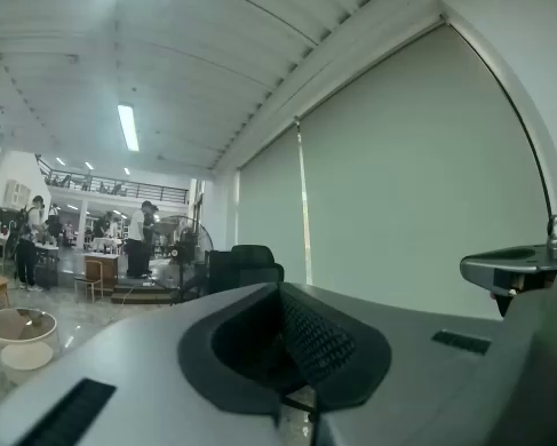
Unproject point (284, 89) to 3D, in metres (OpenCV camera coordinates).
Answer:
(0.068, -1.545, 1.663)

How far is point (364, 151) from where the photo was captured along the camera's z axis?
48.82 inches

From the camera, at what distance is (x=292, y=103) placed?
1.71 m

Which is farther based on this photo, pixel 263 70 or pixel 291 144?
pixel 291 144

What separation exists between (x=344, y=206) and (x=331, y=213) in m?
0.15

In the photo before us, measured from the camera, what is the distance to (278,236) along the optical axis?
2.17 metres

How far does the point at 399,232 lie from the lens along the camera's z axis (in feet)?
3.42

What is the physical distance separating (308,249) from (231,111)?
2133 mm

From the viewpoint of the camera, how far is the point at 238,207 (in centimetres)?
323.0

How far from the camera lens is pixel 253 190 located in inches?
109.17

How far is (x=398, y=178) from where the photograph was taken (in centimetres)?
103.2

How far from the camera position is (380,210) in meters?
1.16

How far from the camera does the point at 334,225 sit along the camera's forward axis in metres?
1.49

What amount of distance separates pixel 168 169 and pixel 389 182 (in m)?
4.26

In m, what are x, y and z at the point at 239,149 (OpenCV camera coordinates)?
(-0.682, -1.272, 2.789)

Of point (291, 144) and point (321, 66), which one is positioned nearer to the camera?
point (321, 66)

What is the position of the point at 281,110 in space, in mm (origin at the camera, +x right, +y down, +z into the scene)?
(42, -1368, 1839)

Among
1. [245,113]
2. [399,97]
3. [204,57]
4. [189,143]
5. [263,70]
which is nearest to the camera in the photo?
[399,97]

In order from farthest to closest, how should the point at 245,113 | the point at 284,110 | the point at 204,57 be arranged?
the point at 245,113 > the point at 284,110 > the point at 204,57

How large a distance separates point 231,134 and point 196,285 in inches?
97.77

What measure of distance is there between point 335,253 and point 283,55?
201.3 centimetres

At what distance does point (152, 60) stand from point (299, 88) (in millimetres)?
1648

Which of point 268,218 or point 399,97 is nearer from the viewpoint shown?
point 399,97
